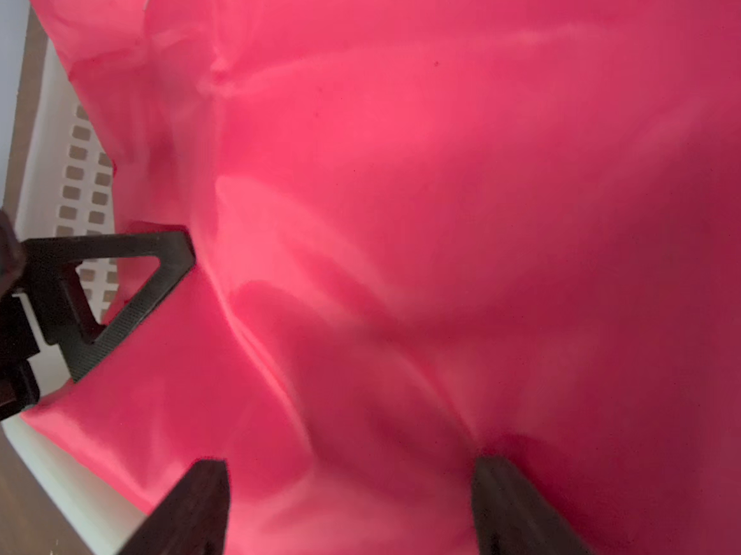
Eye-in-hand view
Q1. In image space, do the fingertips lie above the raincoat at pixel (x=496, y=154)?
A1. No.

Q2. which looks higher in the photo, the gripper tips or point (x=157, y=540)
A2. The gripper tips.

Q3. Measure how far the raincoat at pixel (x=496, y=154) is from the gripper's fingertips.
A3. Approximately 76 millimeters.

